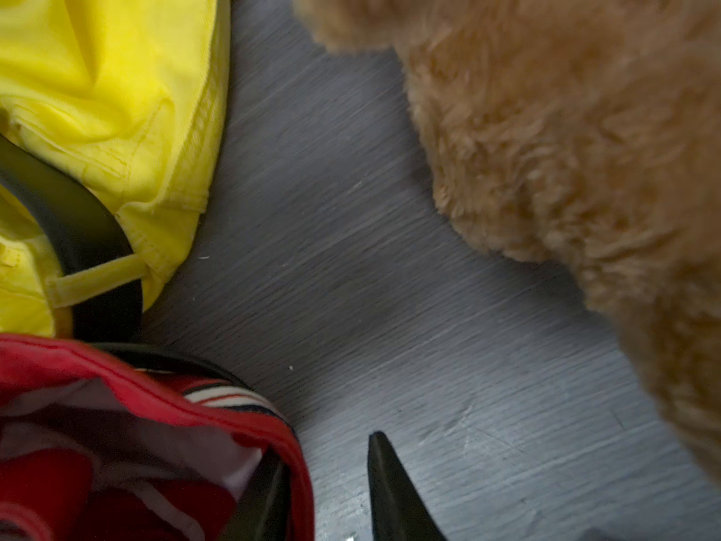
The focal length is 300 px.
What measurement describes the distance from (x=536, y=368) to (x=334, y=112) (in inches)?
6.10

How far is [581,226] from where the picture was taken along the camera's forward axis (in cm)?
7.7

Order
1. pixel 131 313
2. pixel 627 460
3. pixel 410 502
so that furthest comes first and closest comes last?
pixel 131 313
pixel 627 460
pixel 410 502

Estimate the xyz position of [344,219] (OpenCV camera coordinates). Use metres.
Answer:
(-0.010, -0.025, 0.161)

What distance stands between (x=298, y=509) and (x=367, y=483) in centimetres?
8.3

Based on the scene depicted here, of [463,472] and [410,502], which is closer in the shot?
[410,502]

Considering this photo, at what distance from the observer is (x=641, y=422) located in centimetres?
13.6

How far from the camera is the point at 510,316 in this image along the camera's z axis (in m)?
0.146

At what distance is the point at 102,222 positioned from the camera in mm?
146

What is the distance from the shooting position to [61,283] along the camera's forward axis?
12.2 cm

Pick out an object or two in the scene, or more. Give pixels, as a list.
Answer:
- waistband (59, 361)

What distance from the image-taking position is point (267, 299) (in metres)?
0.167

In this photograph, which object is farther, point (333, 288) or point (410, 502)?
point (333, 288)

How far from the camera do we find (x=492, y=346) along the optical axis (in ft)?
0.482

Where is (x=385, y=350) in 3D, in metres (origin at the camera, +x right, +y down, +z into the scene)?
(0.012, 0.038, 0.155)

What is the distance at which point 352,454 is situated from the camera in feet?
0.508

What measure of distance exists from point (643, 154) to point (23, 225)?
24.0cm

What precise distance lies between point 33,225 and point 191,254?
0.245 feet
